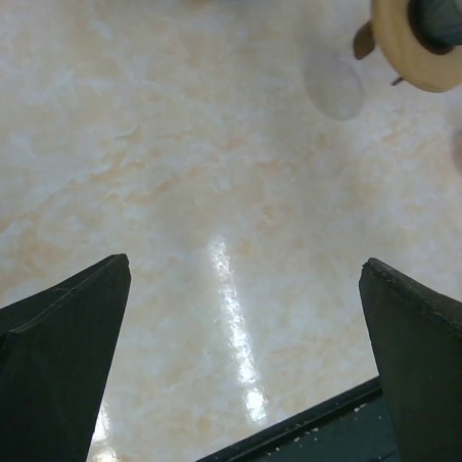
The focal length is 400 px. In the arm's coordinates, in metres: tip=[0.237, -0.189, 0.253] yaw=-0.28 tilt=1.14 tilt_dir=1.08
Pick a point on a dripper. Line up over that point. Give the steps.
Dripper: pixel (439, 16)
Spot straight below the gripper: (136, 291)
Gap right in the image ≈ 0.191 m
Gap up in the image ≈ 0.207 m
Image right, in the arm's axes = (cos(yaw), sin(yaw)) = (cos(-0.28), sin(-0.28)) = (0.961, -0.276)
Image up, in the arm's axes = (-sin(yaw), cos(yaw)) = (0.276, 0.961)
Move = gap right × image right + gap up × image up = 0.191 × (0.961, -0.276) + 0.207 × (0.276, 0.961) = (0.241, 0.146) m
New position = tip + move = (0.237, -0.189) + (0.241, 0.146) = (0.478, -0.043) m
Distance to move = √(0.241² + 0.146²) = 0.282 m
Lined up already (within 0.02 m)? 0.282 ≥ 0.02, so no
